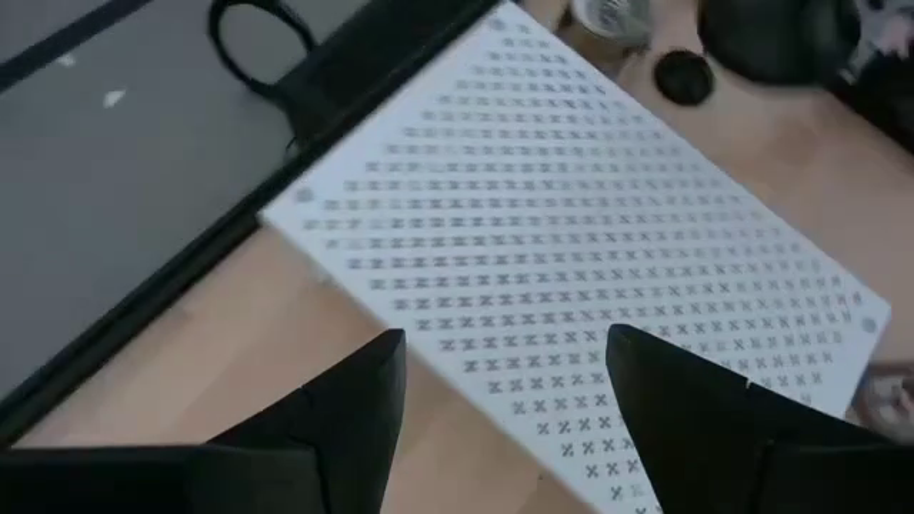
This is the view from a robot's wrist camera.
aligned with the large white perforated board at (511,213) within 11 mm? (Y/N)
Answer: N
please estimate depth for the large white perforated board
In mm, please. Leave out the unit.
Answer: 267
